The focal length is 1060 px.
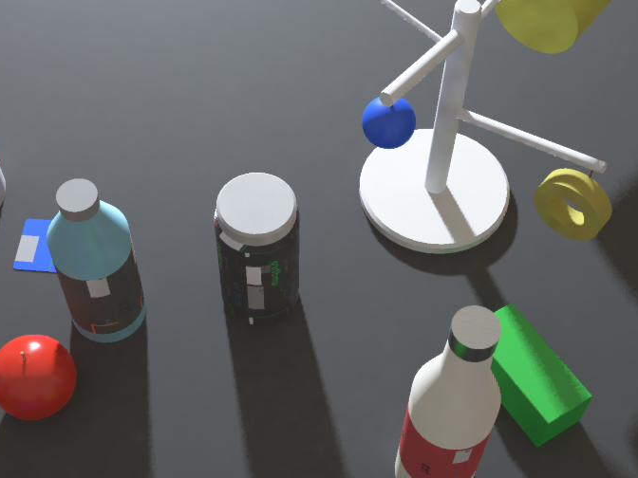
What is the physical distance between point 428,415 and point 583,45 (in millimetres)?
540

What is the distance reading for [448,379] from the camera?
0.674 metres

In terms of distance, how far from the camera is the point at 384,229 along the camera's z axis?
3.100 ft

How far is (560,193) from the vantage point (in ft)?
2.739

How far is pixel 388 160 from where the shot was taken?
985 mm

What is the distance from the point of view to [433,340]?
89.6cm

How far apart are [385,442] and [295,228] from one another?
0.612 feet

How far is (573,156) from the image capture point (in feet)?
2.695

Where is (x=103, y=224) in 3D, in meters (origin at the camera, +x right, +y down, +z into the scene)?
(-0.160, -0.011, 0.785)

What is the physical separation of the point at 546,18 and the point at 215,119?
32.2cm

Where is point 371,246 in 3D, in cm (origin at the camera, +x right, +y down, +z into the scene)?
(4.7, 0.6, 94.8)

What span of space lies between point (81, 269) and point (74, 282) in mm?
22

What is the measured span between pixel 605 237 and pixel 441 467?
31.7cm

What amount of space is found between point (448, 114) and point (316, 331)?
0.696 feet

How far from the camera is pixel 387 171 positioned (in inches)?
38.51

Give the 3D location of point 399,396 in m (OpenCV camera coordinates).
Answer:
(0.065, 0.129, 0.867)

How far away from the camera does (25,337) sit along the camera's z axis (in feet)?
2.716

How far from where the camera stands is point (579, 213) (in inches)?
34.03
